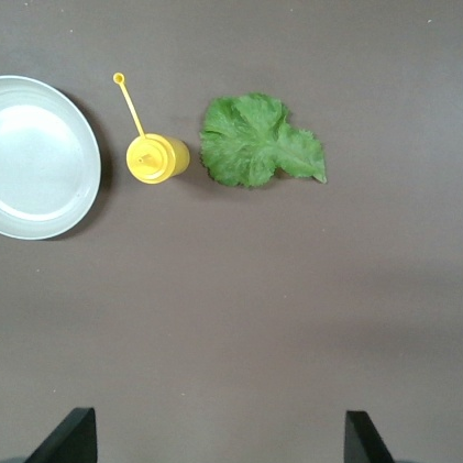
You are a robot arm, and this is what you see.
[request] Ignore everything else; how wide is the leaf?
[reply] 140 mm.
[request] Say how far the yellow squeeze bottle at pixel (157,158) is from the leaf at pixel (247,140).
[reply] 165 mm.
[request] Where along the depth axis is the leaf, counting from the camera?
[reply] 534 mm.
